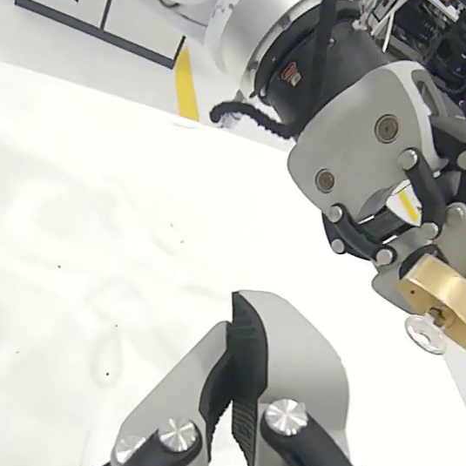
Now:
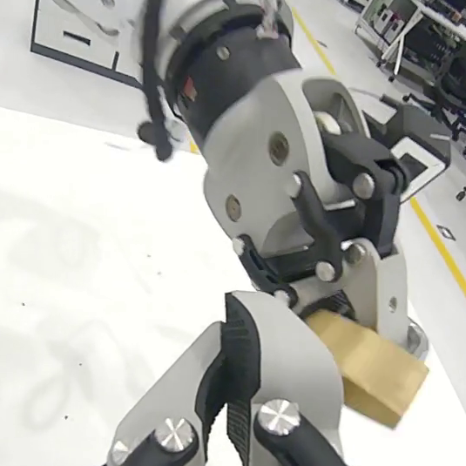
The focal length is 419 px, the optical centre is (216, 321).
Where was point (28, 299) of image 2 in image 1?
[61, 261]
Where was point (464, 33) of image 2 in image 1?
[454, 14]
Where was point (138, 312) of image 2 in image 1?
[164, 278]
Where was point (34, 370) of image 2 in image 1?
[72, 330]
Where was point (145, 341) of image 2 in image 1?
[172, 306]
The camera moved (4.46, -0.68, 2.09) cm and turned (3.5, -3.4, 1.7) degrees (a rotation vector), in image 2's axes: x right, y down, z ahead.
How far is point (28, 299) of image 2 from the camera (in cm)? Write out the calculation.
Match in image 1: (61, 261)
Lens distortion: too large to triangulate
Depth by eye ≈ 34.6 cm
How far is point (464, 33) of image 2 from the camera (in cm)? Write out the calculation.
Match in image 1: (454, 14)
Lens distortion: too large to triangulate
Depth by eye ≈ 391.4 cm
